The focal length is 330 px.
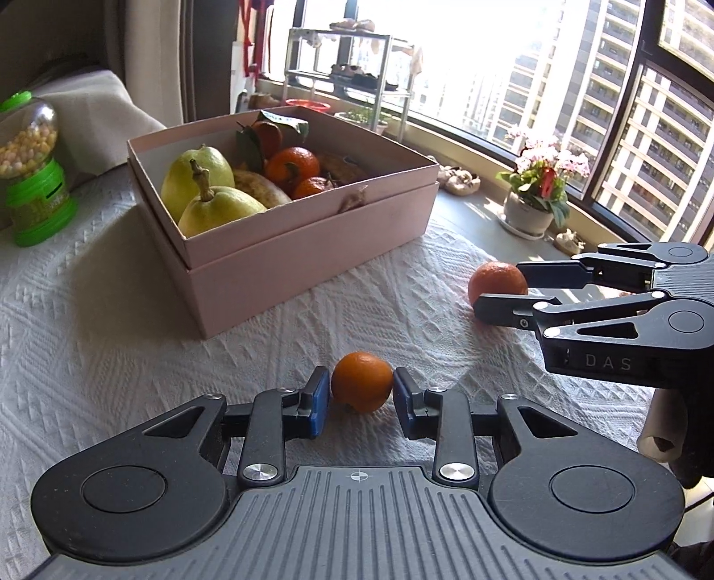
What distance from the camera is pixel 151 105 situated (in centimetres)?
40.6

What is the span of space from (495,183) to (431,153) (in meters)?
0.48

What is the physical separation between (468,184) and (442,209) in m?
0.29

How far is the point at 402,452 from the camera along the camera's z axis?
0.482 ft

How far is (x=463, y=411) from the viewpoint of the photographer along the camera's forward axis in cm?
8.5

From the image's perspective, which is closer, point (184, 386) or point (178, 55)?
point (184, 386)

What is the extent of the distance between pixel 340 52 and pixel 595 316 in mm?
2747

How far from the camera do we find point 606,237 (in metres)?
1.36

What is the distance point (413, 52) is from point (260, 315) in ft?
6.73

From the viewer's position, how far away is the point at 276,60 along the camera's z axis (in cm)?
256.3

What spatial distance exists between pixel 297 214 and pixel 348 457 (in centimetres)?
12.6

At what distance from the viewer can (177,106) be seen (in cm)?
44.5

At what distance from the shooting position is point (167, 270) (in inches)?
8.10

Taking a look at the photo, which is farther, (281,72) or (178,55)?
(281,72)

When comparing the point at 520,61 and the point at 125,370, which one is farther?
the point at 520,61

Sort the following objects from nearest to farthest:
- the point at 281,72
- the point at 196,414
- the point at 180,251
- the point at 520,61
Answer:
the point at 196,414
the point at 180,251
the point at 520,61
the point at 281,72

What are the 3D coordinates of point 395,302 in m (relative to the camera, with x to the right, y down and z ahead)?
(0.025, 0.006, 0.222)

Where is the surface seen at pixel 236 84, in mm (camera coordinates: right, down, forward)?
(-522, -908, 1172)

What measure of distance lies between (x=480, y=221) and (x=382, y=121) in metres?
1.06

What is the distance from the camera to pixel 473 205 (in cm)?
163.8

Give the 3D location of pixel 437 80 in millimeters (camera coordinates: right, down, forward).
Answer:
(520, -1394, 1819)

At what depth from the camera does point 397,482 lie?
0.06m

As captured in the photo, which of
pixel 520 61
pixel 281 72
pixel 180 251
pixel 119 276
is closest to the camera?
pixel 180 251
